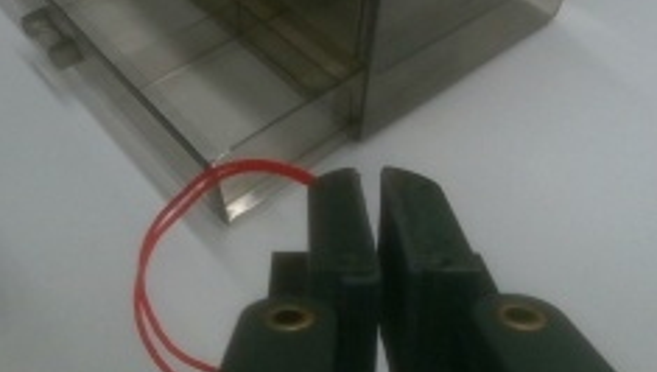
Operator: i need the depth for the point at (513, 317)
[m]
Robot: 0.073 m
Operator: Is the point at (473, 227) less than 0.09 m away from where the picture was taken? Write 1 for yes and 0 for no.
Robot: 0
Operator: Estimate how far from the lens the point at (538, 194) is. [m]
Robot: 0.231 m
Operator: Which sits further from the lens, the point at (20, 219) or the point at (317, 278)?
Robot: the point at (20, 219)
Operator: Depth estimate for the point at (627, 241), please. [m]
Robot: 0.220 m
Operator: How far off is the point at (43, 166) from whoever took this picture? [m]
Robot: 0.228 m
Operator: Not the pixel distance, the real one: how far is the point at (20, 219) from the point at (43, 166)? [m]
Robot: 0.025 m
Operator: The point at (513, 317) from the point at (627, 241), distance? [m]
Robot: 0.169 m
